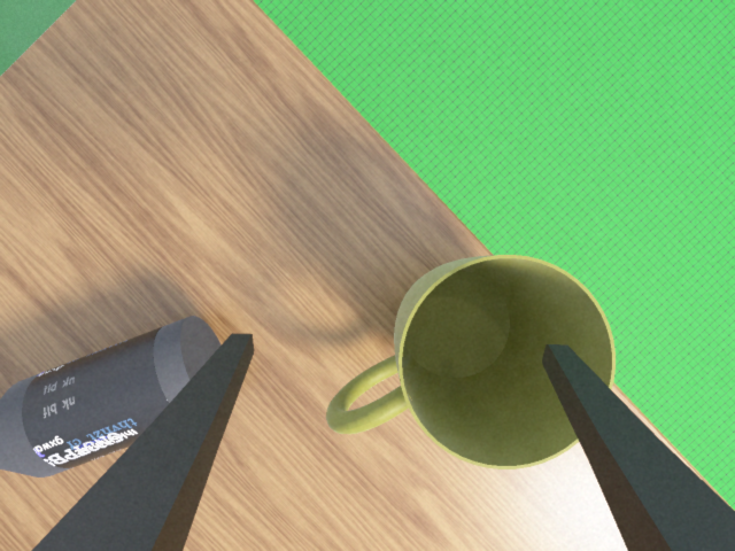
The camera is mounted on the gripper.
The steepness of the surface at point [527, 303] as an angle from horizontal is 84°.
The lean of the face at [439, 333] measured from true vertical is 90°.
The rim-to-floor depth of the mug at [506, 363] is 0.103 m.
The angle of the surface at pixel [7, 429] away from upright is 76°.
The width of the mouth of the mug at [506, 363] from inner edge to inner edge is 0.081 m.
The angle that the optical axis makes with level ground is 88°.
